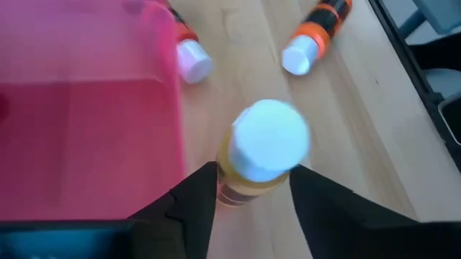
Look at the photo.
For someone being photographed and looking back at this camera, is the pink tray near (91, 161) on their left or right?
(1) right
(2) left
(1) right
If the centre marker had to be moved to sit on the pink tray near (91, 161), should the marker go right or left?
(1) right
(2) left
(2) left
